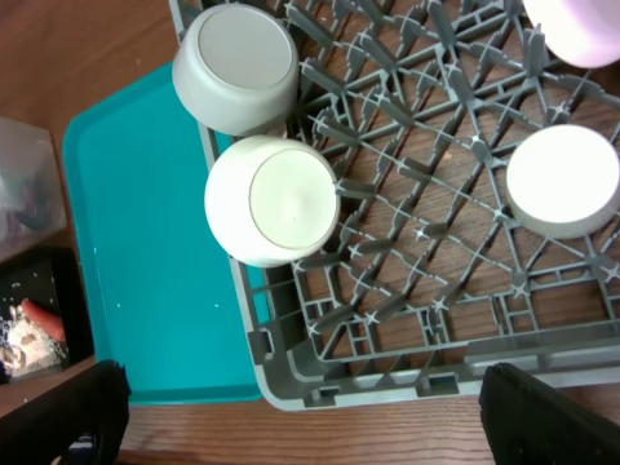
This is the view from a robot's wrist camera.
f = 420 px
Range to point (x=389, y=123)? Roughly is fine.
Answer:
The photo places point (x=389, y=123) at a depth of 15 in.
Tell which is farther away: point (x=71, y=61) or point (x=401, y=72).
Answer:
Comparing how far point (x=71, y=61) and point (x=401, y=72) are from the camera, the farther is point (x=71, y=61).
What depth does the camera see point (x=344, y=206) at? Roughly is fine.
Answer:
The distance between the lens and point (x=344, y=206) is 16 in.
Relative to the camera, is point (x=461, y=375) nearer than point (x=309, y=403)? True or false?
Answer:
True
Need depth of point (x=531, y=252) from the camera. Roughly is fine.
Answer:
From the viewpoint of this photo, point (x=531, y=252) is 13 in away.
